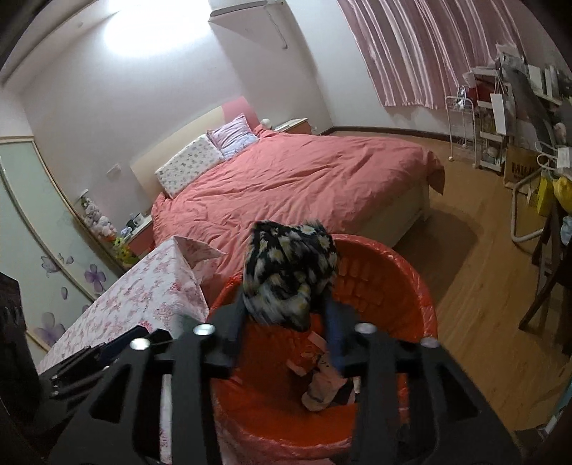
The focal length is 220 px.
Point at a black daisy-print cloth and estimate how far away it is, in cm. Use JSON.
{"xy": [289, 262], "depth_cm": 10.1}
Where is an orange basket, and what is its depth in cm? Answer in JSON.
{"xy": [261, 415], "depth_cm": 19.6}
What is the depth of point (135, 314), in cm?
33.2
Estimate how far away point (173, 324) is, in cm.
27.4
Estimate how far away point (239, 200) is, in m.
1.191
